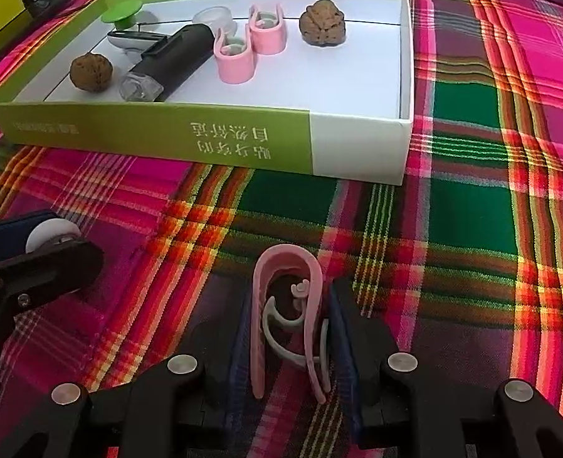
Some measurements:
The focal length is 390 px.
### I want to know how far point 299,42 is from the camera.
22.3 cm.

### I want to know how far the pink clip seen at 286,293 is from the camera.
12.7 cm.

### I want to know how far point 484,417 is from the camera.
6.5 cm.

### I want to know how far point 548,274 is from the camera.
12.2 cm.

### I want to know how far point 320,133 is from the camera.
13.9 cm.

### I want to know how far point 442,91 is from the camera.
18.6 cm.

